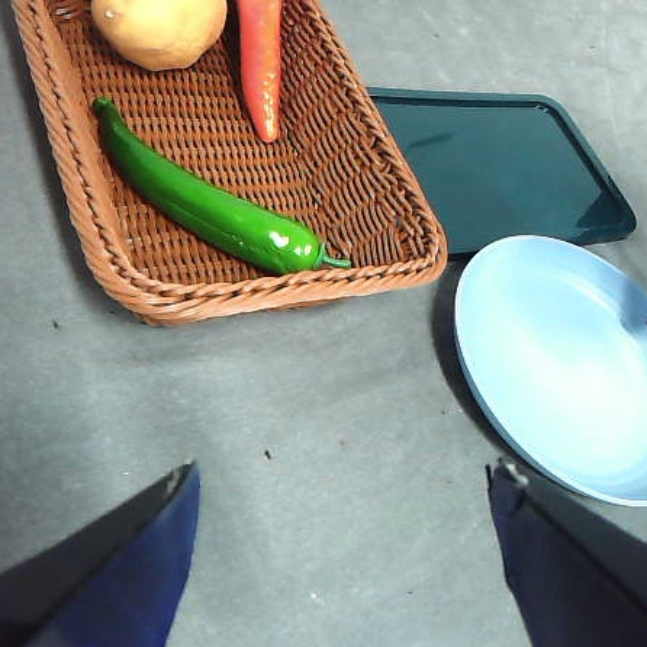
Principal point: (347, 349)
[request] What move, in m along the camera axes (x right, y down, z forward), would bring the gripper's fingertips exactly to the tan potato?
[reply] (-0.110, -0.211, 0.257)
[request] Estimate the offset from the camera to the red-orange carrot-like vegetable in m, expressed along x right, y down, z forward.
[reply] (-0.058, -0.193, 0.427)
[request] Find the displacement vector from the gripper fingertips to the green pepper, in m, with components along the camera axes, x right, y down, z forward.
[reply] (-0.044, -0.086, 0.216)
